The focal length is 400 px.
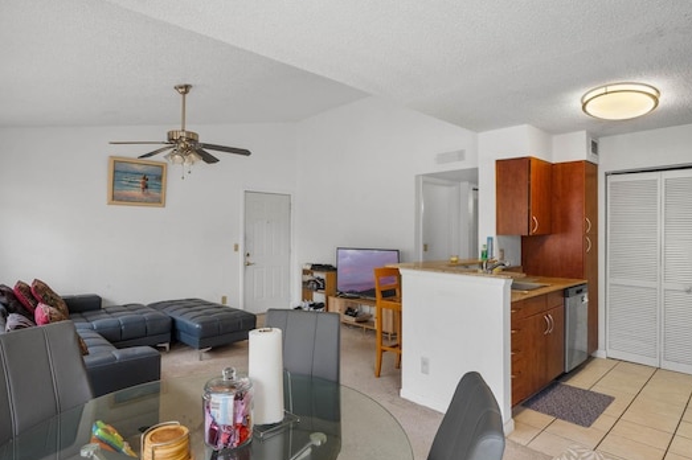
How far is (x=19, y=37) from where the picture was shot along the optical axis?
2.23 m

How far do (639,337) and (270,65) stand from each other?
435 centimetres

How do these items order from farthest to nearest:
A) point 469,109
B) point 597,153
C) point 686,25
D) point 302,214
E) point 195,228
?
point 302,214, point 195,228, point 597,153, point 469,109, point 686,25

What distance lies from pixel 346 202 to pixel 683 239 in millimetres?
3804

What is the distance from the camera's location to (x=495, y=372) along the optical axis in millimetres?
2671

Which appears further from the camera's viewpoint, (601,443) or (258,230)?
(258,230)

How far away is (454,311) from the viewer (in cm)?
286

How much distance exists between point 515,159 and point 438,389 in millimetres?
2123

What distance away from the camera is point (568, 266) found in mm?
3974

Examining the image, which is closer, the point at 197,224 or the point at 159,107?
the point at 159,107

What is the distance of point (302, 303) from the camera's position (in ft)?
20.7

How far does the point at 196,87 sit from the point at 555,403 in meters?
4.12

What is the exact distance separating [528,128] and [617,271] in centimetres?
177

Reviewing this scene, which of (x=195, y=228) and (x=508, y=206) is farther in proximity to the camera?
(x=195, y=228)

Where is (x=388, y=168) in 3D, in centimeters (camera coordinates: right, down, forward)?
(56, -84, 545)

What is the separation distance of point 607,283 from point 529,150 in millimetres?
1693

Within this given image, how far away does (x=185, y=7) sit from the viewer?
1.69m

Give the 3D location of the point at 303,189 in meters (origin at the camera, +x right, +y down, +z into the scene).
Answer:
(-0.72, -0.67, 6.57)

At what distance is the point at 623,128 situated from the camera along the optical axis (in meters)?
3.81

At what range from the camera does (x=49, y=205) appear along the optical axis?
14.6 feet

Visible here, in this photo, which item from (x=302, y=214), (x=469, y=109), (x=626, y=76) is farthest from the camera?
(x=302, y=214)

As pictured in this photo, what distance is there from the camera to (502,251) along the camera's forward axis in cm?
390

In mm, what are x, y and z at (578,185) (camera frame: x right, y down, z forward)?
(2199, -421, 3887)
